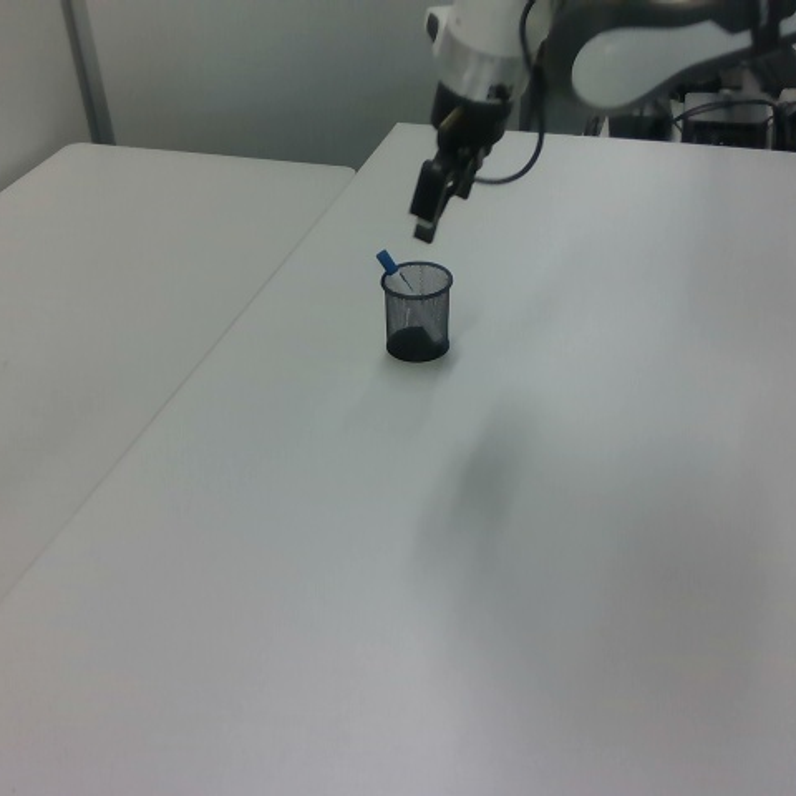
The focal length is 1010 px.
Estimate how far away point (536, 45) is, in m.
0.894
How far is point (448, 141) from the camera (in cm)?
96.9
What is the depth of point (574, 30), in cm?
78.4
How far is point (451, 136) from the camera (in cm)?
96.3
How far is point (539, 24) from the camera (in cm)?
87.9
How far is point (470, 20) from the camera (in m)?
0.876
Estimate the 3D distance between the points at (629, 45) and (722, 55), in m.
0.075
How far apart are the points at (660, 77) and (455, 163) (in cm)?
23.5
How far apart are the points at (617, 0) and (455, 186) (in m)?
0.266
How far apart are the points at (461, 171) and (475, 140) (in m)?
0.044
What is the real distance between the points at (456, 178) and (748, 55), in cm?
29.9
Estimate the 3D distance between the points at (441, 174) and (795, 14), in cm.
32.6
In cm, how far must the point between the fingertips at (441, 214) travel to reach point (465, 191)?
4.4
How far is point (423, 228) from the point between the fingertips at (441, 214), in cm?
6.1
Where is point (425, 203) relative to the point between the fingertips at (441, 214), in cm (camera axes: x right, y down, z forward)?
-2.4, 0.1, -7.2
